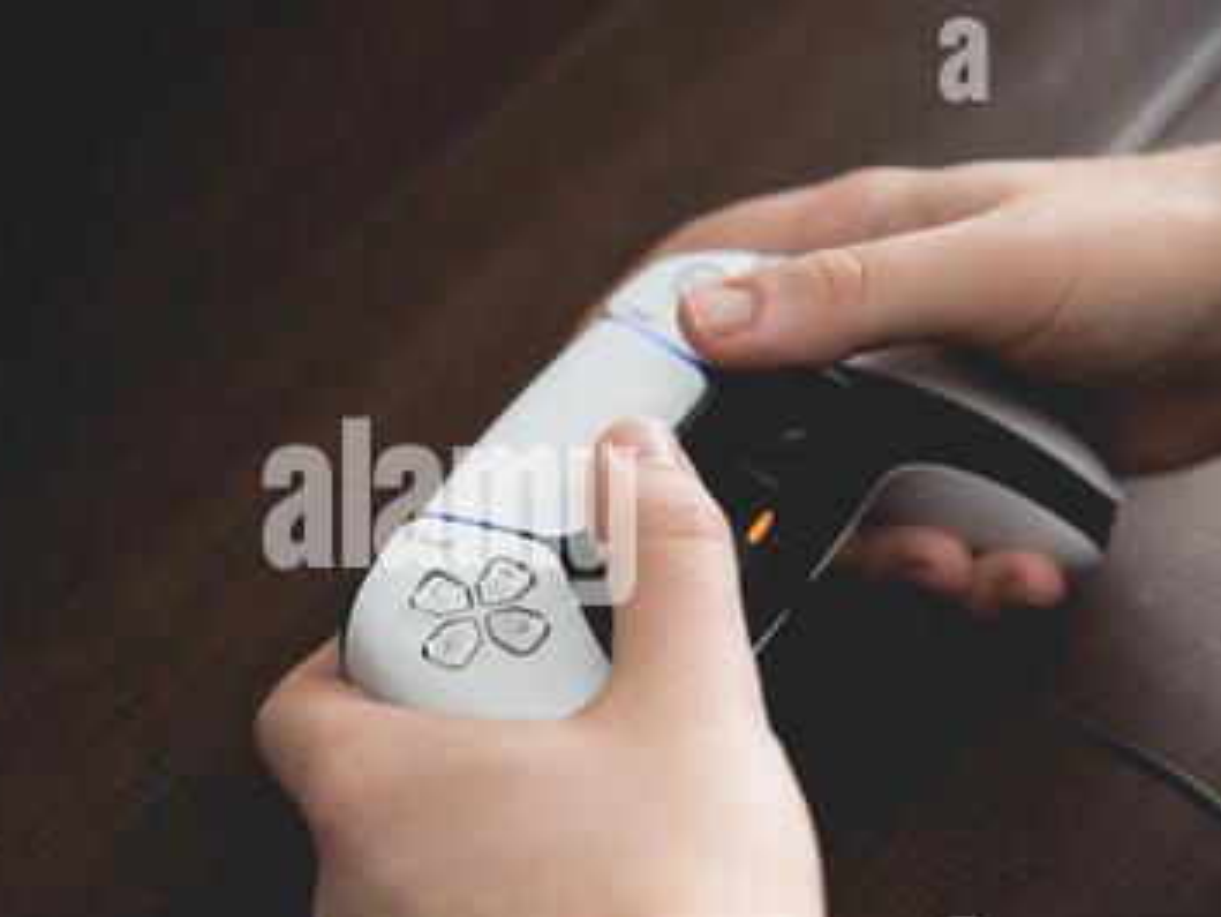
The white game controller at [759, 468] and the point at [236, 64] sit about 18.9 cm from each other.
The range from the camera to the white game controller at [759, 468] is 44.3 cm.
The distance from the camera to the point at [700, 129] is 55.1 cm.
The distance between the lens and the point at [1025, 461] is 46.7 cm.
